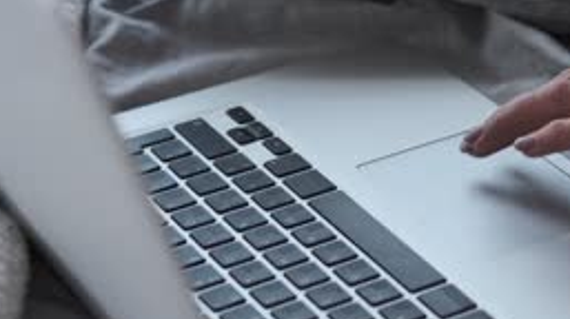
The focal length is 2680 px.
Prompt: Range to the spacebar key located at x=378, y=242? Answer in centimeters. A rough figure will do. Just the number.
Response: 144

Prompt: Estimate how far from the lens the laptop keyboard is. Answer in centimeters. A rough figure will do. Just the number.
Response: 140

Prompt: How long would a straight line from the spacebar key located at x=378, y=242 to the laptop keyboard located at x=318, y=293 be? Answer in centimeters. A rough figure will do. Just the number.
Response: 6

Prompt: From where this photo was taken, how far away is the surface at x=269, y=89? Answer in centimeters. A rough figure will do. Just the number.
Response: 158

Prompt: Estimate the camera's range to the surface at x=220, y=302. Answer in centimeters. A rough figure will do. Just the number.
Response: 140

